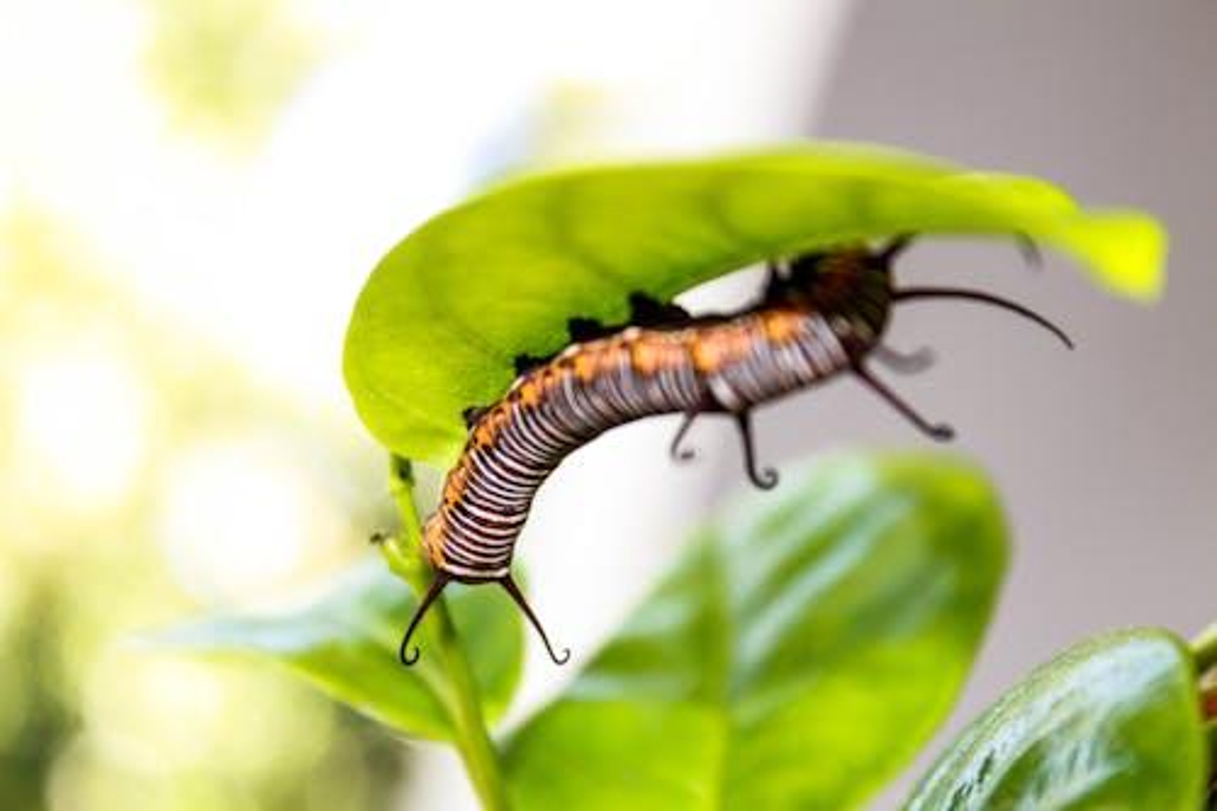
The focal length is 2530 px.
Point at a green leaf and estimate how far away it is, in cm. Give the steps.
Position in the image: (665, 254)
Endpoints: (351, 327), (1147, 217)
Apparent size = sqrt((1147 - 351)^2 + (327 - 217)^2) = 804 px
Physical size: about 4.9 cm
Depth = focal length * physical size / apparent size = 2530 * 4.9 / 804 = 15.4 cm
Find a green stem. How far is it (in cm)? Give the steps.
Position in the image: (446, 649)
Endpoints: (390, 459), (497, 809)
Apparent size = sqrt((497 - 390)^2 + (809 - 459)^2) = 366 px
Physical size: about 2.9 cm
Depth = focal length * physical size / apparent size = 2530 * 2.9 / 366 = 20.0 cm
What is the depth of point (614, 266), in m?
0.16
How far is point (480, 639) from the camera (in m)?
0.23
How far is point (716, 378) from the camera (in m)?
0.17
